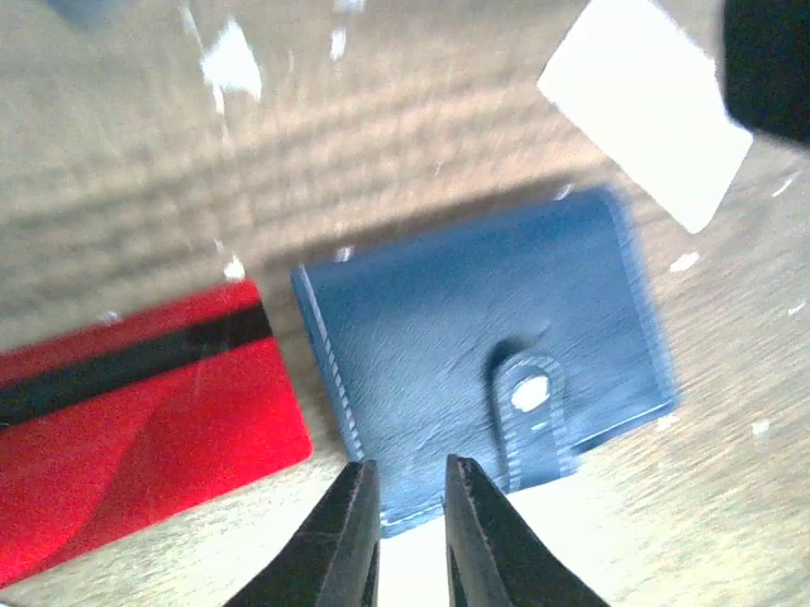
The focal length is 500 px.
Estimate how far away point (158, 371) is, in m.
0.129
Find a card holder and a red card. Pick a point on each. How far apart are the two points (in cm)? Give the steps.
Card holder: at (487, 361), depth ≈ 14.0 cm
Red card: at (127, 417), depth ≈ 12.7 cm
Offset across the image ≈ 9.6 cm
Depth offset = 14.0 − 12.7 = 1.3 cm
Total distance = √(offset across the image² + depth offset²) = √(9.6² + 1.3²) = 9.7 cm
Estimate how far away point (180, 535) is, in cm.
13.0
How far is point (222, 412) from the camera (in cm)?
13.4
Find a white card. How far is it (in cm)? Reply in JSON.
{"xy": [646, 108], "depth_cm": 18.0}
